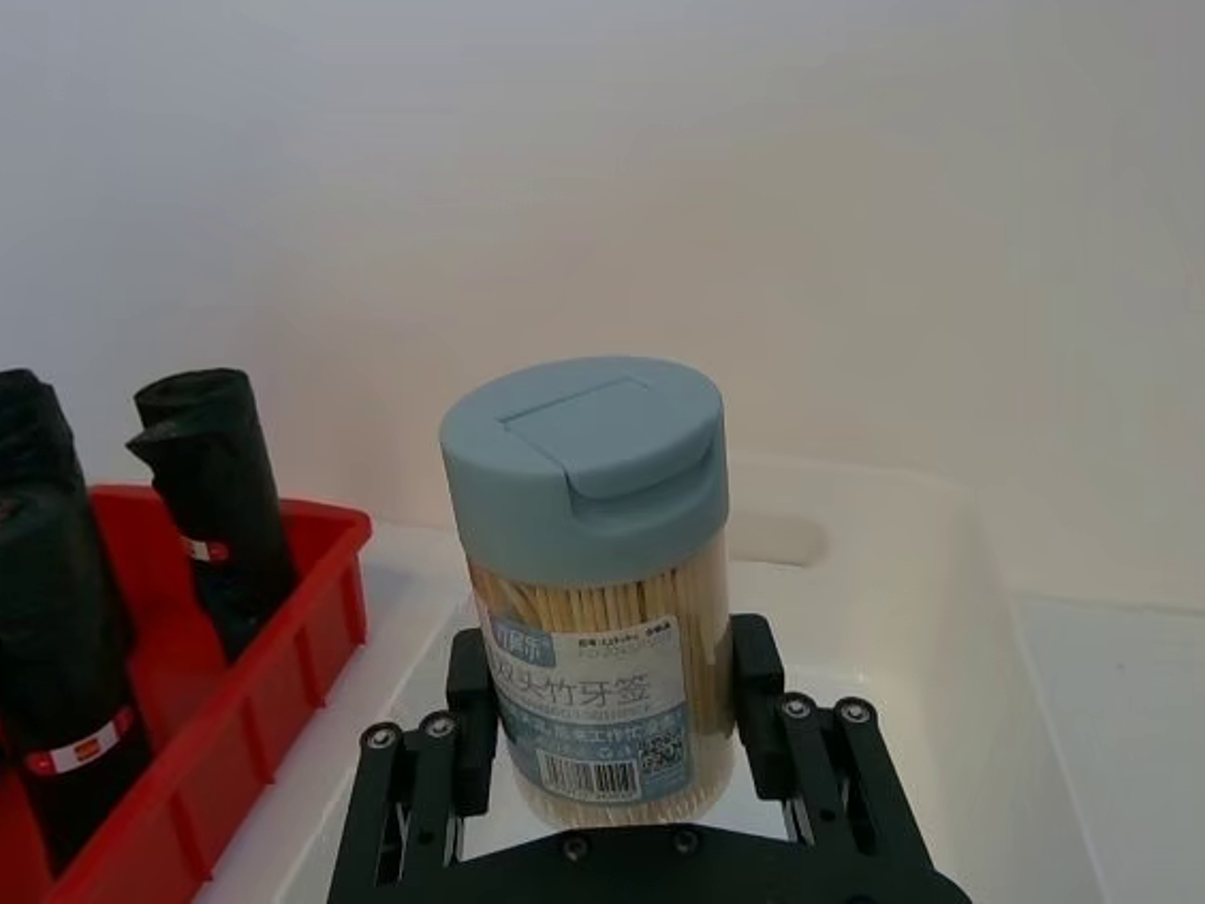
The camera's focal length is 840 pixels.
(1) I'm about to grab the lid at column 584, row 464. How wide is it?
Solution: About 1.7in.
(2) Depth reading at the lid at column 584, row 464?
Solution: About 4.7in.
